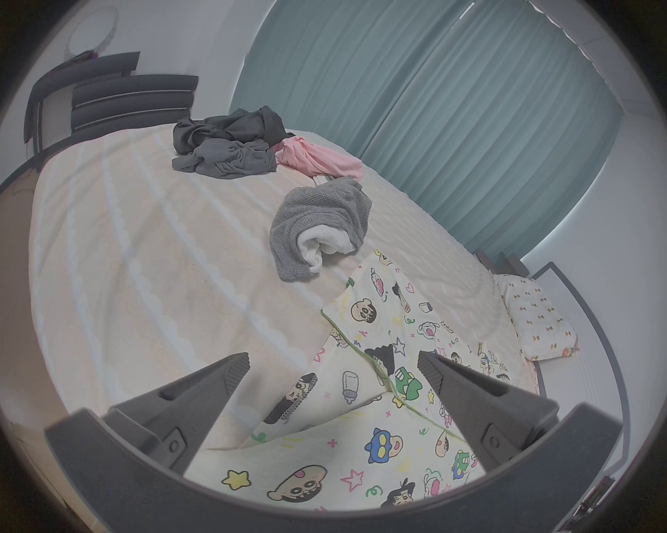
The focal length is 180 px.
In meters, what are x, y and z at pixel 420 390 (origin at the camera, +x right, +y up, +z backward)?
(0.123, -0.175, -0.206)

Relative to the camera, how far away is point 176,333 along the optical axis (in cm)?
13.1

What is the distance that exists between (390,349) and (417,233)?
559 mm

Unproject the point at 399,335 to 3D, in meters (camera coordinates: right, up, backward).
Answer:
(0.104, -0.108, -0.260)

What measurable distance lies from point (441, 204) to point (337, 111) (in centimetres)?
114.3

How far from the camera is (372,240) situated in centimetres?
43.2

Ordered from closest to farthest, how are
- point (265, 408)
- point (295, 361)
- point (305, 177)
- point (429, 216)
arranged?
point (265, 408)
point (295, 361)
point (305, 177)
point (429, 216)

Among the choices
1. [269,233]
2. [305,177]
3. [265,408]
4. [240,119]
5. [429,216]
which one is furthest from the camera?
[429,216]

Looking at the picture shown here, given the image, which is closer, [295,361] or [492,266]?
[295,361]

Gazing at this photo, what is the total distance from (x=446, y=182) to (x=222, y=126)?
1480mm

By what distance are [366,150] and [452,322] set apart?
141.7 centimetres

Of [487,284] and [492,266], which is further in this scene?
[492,266]

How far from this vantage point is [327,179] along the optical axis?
483mm

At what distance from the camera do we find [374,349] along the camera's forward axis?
0.724 feet

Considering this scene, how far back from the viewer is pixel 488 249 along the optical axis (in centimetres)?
130.3

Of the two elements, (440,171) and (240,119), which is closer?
(240,119)

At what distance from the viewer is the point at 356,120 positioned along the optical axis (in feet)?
3.880

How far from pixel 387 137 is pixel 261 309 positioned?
5.005 ft

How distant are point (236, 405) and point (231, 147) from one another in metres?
0.435

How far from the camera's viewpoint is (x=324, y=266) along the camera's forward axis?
0.294 meters

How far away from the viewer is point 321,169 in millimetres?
476

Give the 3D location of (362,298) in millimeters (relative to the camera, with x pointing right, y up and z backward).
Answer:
(47, -50, -278)

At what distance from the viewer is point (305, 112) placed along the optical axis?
1.272 meters
